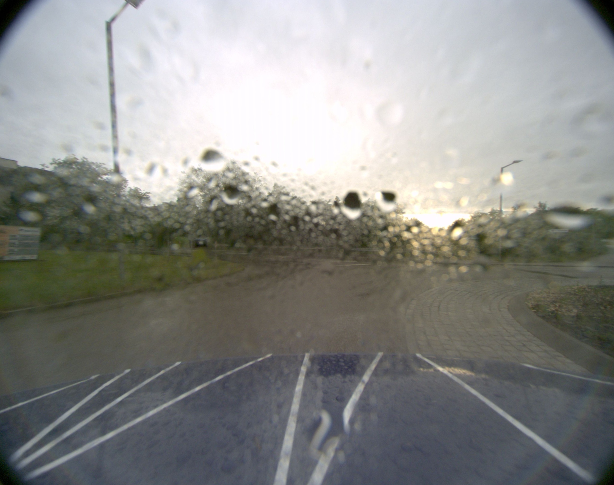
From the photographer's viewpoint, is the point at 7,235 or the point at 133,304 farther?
the point at 7,235

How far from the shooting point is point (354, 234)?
26.7 m

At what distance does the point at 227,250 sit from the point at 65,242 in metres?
26.0

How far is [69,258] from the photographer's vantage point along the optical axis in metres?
15.0

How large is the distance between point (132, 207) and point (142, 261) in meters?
34.0

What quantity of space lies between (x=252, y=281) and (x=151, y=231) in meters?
34.6

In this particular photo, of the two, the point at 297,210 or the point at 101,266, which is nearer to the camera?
the point at 101,266

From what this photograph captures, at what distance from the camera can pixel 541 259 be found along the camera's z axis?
22046 millimetres

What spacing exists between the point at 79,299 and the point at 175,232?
41.3 m

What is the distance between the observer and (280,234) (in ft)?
113

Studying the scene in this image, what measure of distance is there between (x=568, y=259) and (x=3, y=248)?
4365 centimetres

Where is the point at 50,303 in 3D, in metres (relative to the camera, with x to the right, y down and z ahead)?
(-6.04, 1.38, 5.06)

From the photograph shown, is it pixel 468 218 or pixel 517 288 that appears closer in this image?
pixel 517 288

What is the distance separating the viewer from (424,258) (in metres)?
20.4

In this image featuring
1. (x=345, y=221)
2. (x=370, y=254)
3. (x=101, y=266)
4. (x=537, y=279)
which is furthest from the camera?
(x=345, y=221)

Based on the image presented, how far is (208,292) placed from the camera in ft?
24.6

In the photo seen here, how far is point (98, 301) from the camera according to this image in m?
5.76

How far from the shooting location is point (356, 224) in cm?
3195

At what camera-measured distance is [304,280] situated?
9.75 m

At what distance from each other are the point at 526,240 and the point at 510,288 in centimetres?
2261

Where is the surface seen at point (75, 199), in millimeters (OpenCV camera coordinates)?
(-39266, -7561, 36394)

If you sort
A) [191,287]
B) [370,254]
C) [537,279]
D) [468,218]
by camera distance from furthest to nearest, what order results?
1. [468,218]
2. [370,254]
3. [537,279]
4. [191,287]

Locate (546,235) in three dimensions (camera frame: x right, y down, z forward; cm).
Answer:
(3005, -116, 2723)
